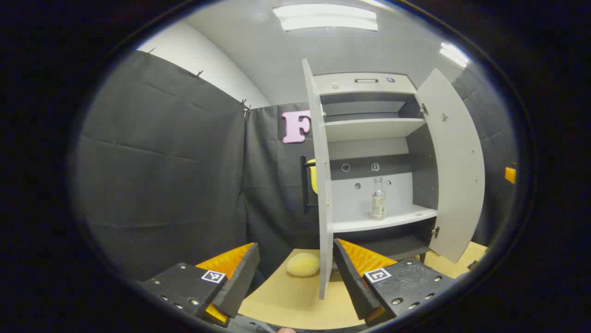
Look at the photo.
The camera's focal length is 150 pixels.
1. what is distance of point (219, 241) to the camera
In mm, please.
757 millimetres
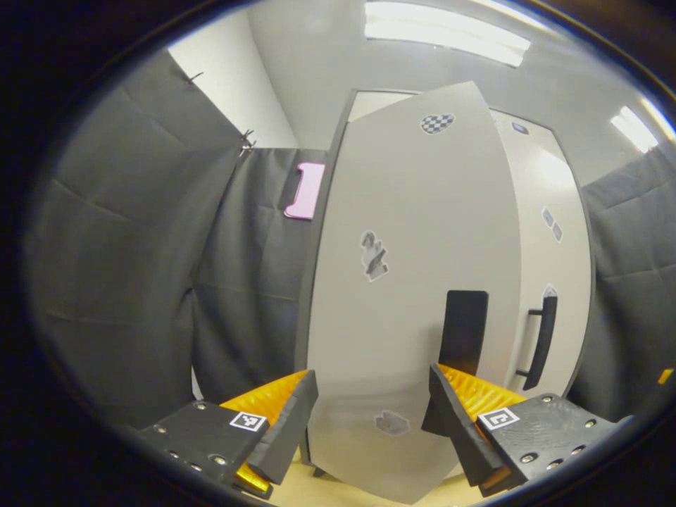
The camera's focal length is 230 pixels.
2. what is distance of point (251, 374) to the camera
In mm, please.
761 millimetres
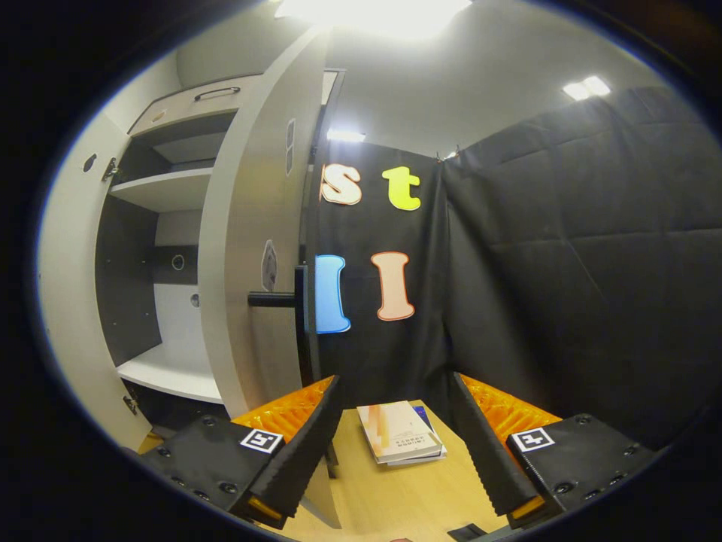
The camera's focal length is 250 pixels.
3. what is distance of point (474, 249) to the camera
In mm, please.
939 millimetres
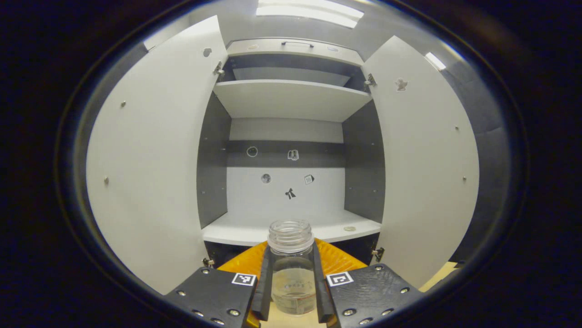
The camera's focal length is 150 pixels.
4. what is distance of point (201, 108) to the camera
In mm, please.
270 millimetres
